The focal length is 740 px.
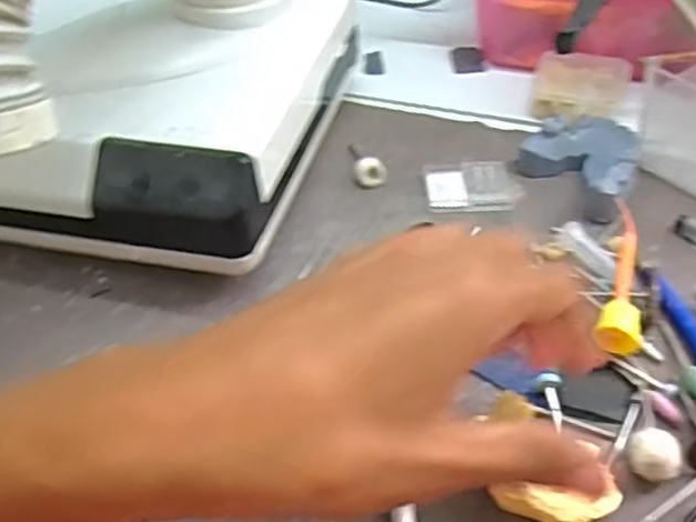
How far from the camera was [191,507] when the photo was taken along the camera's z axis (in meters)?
0.178

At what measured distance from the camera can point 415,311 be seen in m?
0.195

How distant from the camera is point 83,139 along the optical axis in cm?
33.5

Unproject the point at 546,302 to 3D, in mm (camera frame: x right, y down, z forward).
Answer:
(60, 13, 221)

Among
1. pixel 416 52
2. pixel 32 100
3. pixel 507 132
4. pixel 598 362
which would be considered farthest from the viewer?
pixel 416 52

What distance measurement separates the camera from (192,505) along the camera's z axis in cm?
17.8

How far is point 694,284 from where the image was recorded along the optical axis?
1.122 feet

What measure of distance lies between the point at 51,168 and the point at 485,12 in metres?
0.293

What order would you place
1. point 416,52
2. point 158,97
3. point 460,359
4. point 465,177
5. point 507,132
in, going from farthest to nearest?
point 416,52 > point 507,132 > point 465,177 > point 158,97 > point 460,359

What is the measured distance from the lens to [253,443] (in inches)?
6.97

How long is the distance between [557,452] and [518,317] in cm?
4.1

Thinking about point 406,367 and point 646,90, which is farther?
point 646,90

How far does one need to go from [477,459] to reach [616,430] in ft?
0.357

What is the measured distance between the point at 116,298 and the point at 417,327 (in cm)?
21.1

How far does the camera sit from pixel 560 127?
1.326ft

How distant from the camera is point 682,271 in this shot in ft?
1.145

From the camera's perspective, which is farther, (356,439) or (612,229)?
(612,229)

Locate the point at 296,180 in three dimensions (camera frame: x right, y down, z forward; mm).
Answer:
(-26, -41, 380)

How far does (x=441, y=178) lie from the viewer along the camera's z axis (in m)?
0.405

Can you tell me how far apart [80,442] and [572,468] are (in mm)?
135

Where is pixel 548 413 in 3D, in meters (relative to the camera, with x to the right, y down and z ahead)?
(0.081, 0.061, 0.294)

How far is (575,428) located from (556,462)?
0.085 m

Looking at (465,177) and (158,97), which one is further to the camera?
(465,177)
